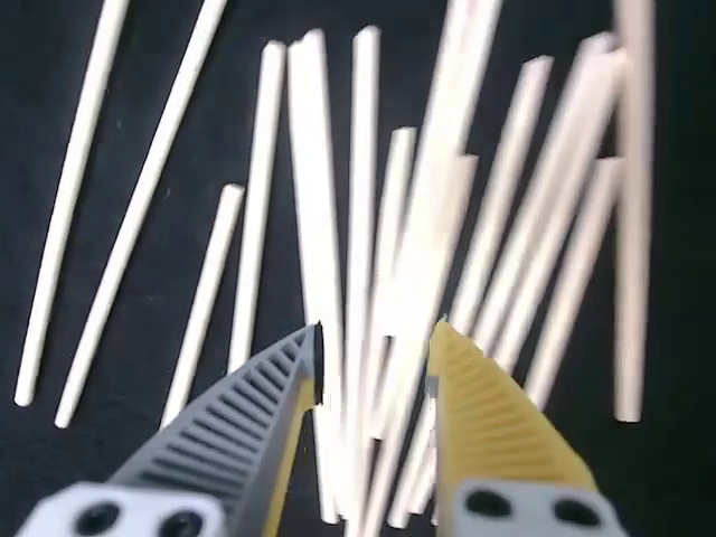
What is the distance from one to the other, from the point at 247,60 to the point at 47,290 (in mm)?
110

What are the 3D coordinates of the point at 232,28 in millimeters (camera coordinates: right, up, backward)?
(-34, 69, -151)

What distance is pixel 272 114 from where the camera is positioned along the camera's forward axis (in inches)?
6.33

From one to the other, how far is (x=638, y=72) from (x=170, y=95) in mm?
143

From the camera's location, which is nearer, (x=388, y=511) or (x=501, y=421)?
(x=501, y=421)

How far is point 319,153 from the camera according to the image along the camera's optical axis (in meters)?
0.165

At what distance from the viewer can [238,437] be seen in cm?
9.0

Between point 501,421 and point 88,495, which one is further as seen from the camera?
point 501,421

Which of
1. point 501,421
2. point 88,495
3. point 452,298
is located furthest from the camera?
point 452,298

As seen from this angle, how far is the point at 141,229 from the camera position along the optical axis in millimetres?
176

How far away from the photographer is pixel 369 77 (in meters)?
0.156

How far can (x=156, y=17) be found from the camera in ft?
0.493

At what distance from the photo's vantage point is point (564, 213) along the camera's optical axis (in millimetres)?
172

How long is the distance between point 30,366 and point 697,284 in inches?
9.83

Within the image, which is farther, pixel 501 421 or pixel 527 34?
pixel 527 34

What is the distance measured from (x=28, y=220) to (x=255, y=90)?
0.091m

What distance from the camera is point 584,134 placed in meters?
0.162

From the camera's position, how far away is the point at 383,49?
0.153 meters

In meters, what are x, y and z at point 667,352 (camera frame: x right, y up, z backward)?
(0.122, -0.034, -0.194)

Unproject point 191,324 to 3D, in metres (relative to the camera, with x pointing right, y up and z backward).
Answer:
(-0.057, -0.023, -0.189)

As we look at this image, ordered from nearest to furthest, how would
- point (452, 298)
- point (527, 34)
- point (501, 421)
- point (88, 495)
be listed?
point (88, 495)
point (501, 421)
point (527, 34)
point (452, 298)

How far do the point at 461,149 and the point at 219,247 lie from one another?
8.8 cm

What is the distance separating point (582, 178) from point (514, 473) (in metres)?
0.117
